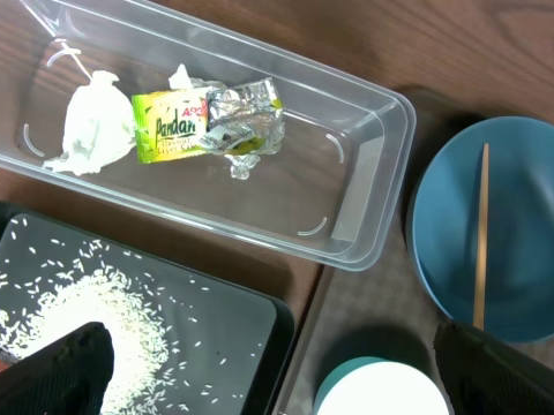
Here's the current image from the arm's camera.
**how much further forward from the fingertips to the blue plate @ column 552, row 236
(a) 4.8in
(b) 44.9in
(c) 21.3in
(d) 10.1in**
d

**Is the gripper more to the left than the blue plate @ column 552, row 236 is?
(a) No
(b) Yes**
b

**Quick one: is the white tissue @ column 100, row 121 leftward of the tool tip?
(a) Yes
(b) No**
a

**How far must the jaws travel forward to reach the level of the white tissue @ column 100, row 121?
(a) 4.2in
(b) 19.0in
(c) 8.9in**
c

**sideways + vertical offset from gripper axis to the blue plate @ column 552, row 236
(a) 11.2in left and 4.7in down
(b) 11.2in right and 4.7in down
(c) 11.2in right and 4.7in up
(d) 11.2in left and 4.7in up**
b

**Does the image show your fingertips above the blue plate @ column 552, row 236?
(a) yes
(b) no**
b

